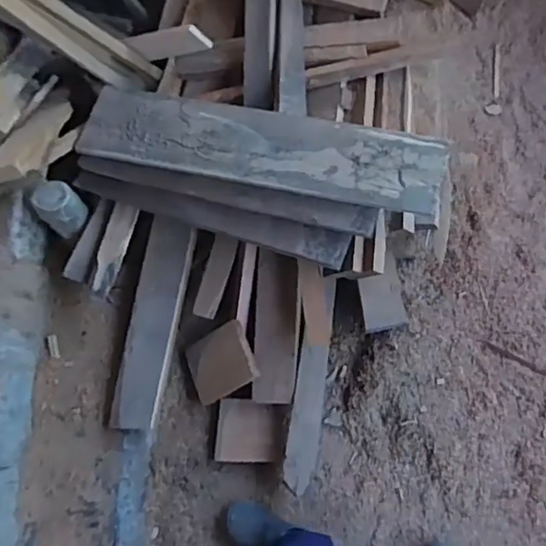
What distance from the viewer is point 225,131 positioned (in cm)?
141.7

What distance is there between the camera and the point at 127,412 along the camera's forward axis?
151.7 centimetres

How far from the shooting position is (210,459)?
4.993ft

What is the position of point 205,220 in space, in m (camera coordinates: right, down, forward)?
(-0.145, -0.129, 1.469)

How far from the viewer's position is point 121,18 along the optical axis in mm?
2068

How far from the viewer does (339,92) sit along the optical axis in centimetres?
146.9

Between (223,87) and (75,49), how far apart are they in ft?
1.195

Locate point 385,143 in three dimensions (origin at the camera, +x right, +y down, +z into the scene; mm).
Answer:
(266, -297, 1267)

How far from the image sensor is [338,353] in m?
1.488

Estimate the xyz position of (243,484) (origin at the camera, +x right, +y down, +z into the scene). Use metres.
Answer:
(-0.061, 0.549, 1.493)

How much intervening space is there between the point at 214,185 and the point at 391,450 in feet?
2.609

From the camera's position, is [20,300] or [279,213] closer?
[279,213]

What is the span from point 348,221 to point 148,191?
557mm

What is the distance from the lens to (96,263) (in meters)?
1.567

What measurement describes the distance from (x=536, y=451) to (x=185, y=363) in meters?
0.929

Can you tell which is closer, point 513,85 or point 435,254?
point 435,254

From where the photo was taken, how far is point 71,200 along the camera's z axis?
1.634 meters

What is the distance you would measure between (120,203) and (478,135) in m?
0.965

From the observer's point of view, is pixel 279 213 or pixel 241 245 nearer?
pixel 279 213

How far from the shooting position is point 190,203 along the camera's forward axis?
1473 millimetres

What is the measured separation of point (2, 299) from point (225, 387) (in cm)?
58.2
